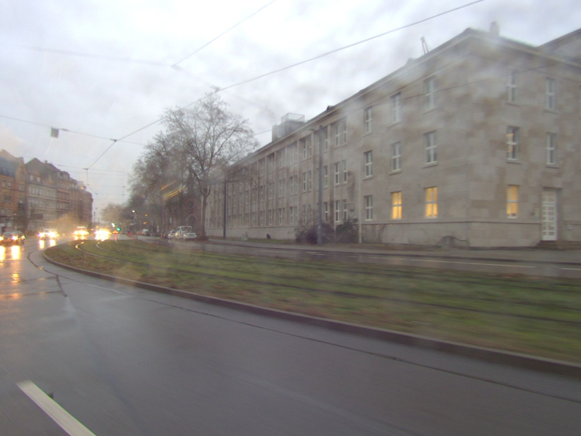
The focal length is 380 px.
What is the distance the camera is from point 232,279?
10.1 m

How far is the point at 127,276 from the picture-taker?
10832 mm

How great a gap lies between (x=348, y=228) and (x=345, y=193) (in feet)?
20.1

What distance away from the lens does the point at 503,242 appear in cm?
2335

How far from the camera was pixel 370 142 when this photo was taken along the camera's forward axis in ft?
101

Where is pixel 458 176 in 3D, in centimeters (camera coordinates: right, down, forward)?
(992, -237, 2325)

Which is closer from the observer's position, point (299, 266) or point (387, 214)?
point (299, 266)

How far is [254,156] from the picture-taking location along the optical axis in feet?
181

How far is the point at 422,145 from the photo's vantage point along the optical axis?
25.9m

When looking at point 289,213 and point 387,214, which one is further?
point 289,213

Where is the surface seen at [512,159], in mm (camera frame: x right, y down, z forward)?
(13383, -3423, 23911)

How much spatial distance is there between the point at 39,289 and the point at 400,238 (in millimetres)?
23201

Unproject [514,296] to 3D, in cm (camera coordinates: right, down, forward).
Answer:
(458, 157, 813)

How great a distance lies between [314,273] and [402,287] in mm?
3390

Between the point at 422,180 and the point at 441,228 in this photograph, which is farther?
the point at 422,180

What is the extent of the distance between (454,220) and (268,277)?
638 inches

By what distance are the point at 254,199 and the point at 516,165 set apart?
125 ft

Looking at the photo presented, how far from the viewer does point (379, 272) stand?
12776 millimetres

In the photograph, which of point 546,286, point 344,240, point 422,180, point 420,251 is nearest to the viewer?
point 546,286

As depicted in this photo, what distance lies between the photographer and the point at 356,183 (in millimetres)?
32482

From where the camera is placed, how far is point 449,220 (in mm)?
23658

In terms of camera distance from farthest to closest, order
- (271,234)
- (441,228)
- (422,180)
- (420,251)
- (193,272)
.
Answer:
1. (271,234)
2. (422,180)
3. (441,228)
4. (420,251)
5. (193,272)

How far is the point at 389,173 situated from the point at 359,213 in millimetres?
4785
